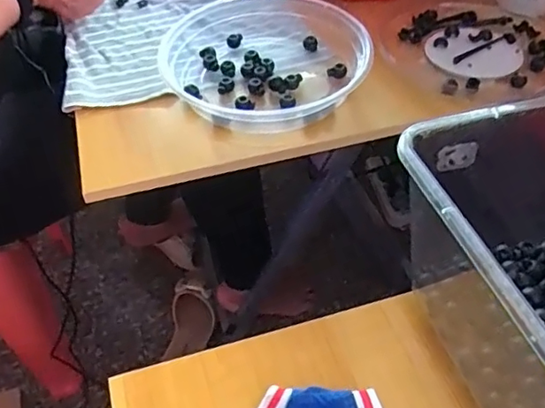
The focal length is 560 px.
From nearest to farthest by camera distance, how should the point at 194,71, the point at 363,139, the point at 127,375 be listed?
the point at 127,375 → the point at 363,139 → the point at 194,71

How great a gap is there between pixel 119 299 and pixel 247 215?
293mm

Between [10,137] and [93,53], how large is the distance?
0.449 ft

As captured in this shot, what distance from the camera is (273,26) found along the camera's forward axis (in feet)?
2.229

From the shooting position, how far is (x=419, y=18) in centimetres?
71.5

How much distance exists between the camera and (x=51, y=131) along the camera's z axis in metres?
0.590

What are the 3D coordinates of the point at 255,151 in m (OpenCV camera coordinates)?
(-0.016, -0.049, 0.512)

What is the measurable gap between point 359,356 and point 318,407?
57 millimetres

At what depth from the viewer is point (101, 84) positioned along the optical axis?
59.2 cm

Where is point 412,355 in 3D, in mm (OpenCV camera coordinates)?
(100, 108, 402)

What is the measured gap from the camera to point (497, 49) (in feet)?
2.186

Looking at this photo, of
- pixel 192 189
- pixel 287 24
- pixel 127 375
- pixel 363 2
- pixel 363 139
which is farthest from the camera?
pixel 192 189

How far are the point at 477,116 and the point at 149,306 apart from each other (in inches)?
30.42

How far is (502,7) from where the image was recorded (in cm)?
74.1

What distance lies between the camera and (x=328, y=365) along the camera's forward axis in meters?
0.402

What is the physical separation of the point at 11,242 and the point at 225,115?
35.9cm

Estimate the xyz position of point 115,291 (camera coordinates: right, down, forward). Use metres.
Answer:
(-0.304, 0.170, 1.066)

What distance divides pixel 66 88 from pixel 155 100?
91 millimetres

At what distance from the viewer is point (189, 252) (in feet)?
3.487

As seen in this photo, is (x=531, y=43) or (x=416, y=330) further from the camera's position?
(x=531, y=43)

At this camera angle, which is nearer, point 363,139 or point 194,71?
point 363,139

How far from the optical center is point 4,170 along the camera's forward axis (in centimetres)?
59.2

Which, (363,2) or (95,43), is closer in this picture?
(95,43)
